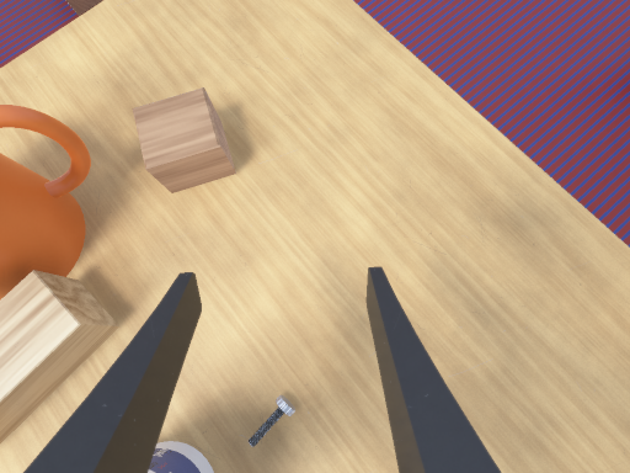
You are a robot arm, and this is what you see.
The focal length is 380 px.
Give me the depth of the block at [183, 141]. Use millimetres. Leave out the unit. 217
Give me the depth of the bolt at [272, 419]. Use millimetres. Leave out the unit. 208
Give me the depth of the surface at [601, 361]. Use millimetres. Leave out the unit. 217
Give me the depth of the surface at [437, 205]. Use millimetres. Leave out the unit. 244
Give me the depth of the surface at [537, 296]. Use millimetres. Leave out the unit. 227
Give me the depth of the surface at [289, 430]. Use millimetres. Leave out the unit. 214
closer to camera: the surface at [363, 431] or the surface at [366, 5]? surface at [363, 431]
